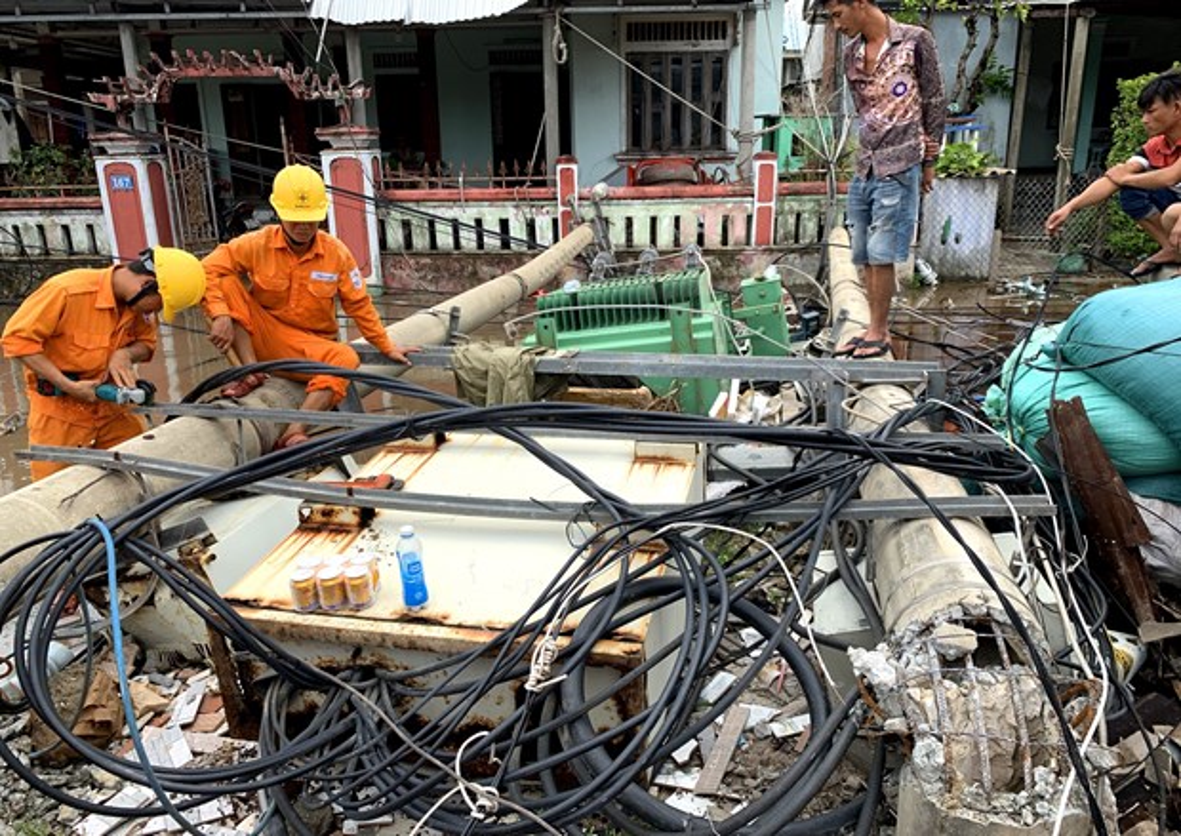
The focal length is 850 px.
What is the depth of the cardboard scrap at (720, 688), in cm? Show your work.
Edges: (730, 672), (702, 702)
Real size ≈ 14.4 cm
Apparent size = √((730 - 702)² + (702 - 672)²) = 41 px
Distance = focal length × real size / apparent size = 850 × 14.4 / 41 = 298.5 cm
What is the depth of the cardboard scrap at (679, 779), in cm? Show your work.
Edges: (655, 776), (697, 781)
Real size ≈ 13.1 cm
Apparent size = √((697 - 655)² + (781 - 776)²) = 42 px
Distance = focal length × real size / apparent size = 850 × 13.1 / 42 = 265.1 cm
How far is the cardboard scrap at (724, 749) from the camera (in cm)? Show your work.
Edges: (741, 704), (703, 795)
Real size ≈ 31.0 cm
Apparent size = √((741 - 703)² + (795 - 704)²) = 99 px
Distance = focal length × real size / apparent size = 850 × 31.0 / 99 = 266.2 cm
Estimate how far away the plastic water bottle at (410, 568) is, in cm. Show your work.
Edges: (405, 525), (417, 611)
Real size ≈ 23.5 cm
Apparent size = √((417 - 405)² + (611 - 525)²) = 87 px
Distance = focal length × real size / apparent size = 850 × 23.5 / 87 = 229.6 cm
